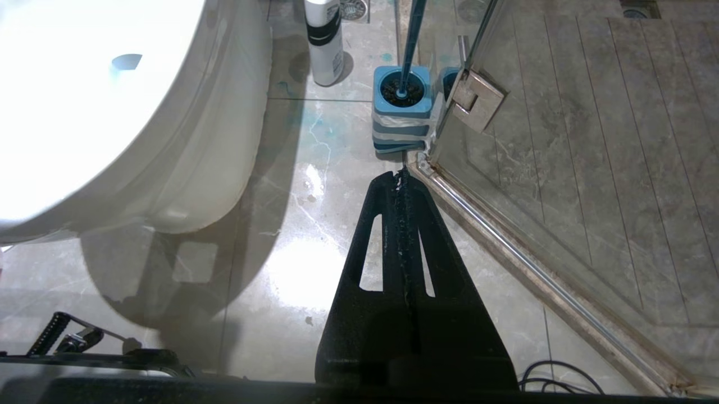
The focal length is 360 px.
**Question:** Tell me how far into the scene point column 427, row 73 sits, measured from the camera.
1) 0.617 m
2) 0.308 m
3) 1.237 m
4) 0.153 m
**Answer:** 1

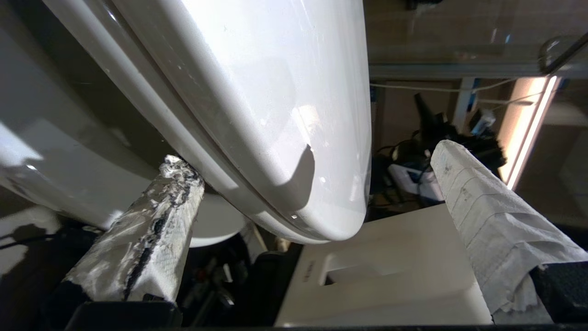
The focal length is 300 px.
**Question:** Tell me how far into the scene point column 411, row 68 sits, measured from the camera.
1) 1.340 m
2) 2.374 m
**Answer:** 1

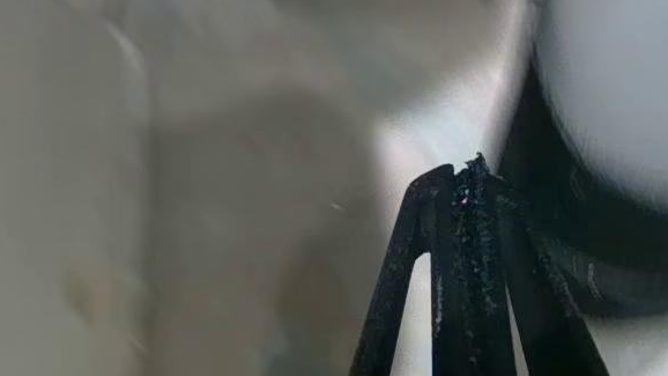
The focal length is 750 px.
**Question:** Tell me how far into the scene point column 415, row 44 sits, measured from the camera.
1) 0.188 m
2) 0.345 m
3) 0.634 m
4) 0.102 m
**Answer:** 2

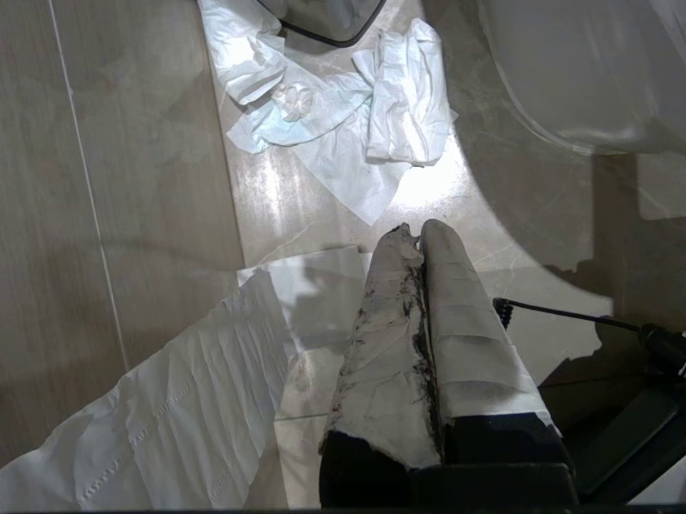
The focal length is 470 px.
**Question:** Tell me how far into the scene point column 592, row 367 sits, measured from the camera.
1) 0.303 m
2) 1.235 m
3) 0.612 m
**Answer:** 3

